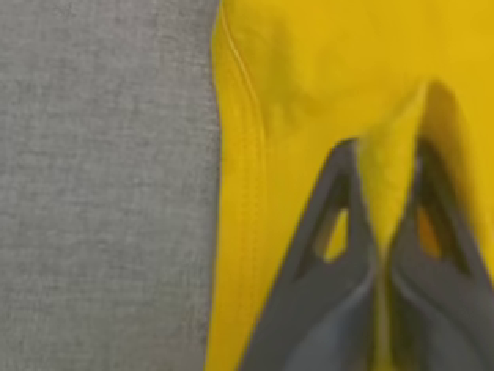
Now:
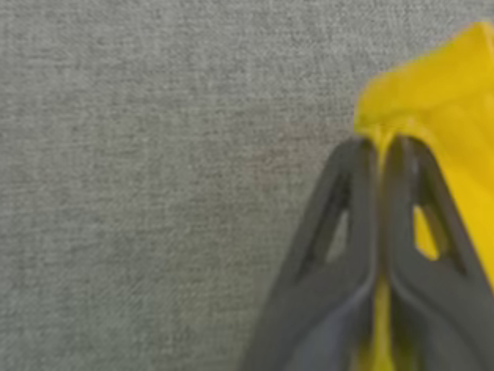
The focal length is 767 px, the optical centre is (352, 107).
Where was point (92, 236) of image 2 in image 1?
out of view
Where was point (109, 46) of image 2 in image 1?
out of view
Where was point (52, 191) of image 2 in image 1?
out of view
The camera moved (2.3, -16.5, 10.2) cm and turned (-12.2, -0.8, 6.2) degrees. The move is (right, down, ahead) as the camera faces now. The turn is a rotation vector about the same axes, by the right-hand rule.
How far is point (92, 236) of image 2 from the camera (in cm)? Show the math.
In image 1: out of view, so can't triangulate
Estimated depth ≈ 13.3 cm
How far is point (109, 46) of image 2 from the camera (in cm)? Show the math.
In image 1: out of view, so can't triangulate
Estimated depth ≈ 14.5 cm
